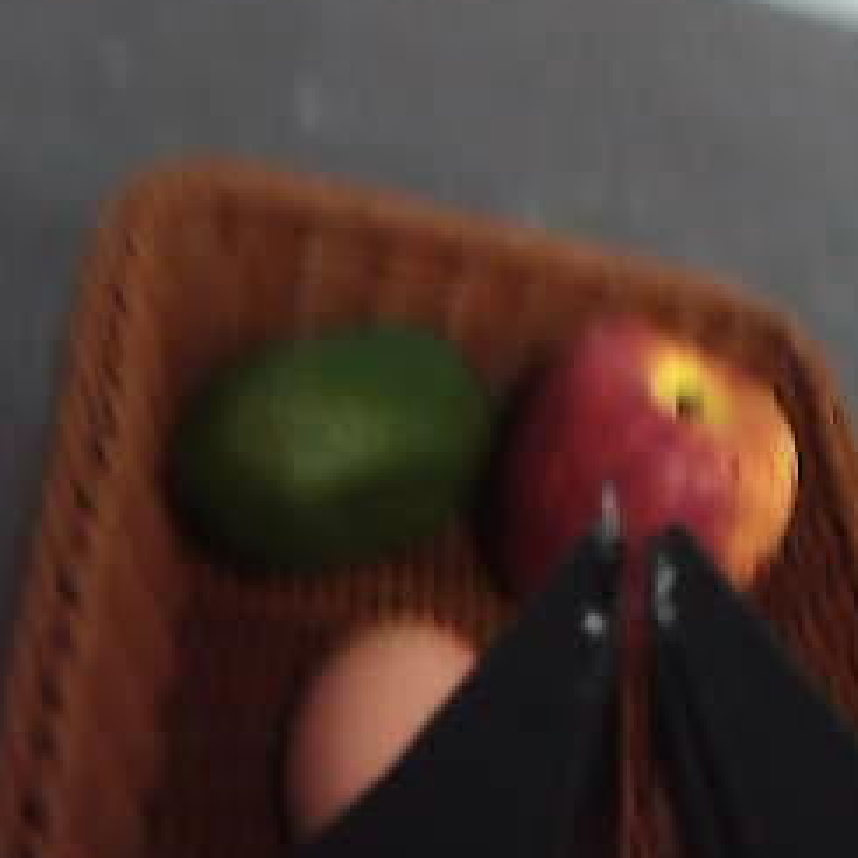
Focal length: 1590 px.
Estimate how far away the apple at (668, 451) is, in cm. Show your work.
True span: about 6.9 cm
Edges: (507, 457), (794, 447)
Span in the image = sqrt((794 - 507)^2 + (457 - 447)^2) = 287 px
Distance from the camera = focal length * true span / span in the image = 1590 * 6.9 / 287 = 38.2 cm
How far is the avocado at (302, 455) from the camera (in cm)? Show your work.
True span: about 7.4 cm
Edges: (174, 484), (492, 413)
Span in the image = sqrt((492 - 174)^2 + (484 - 413)^2) = 326 px
Distance from the camera = focal length * true span / span in the image = 1590 * 7.4 / 326 = 36.1 cm
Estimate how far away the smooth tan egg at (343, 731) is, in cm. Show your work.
True span: about 4.5 cm
Edges: (286, 801), (433, 623)
Span in the image = sqrt((433 - 286)^2 + (801 - 623)^2) = 231 px
Distance from the camera = focal length * true span / span in the image = 1590 * 4.5 / 231 = 31.0 cm
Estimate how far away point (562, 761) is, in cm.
8.9
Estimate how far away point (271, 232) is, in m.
0.401
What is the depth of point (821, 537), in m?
0.399
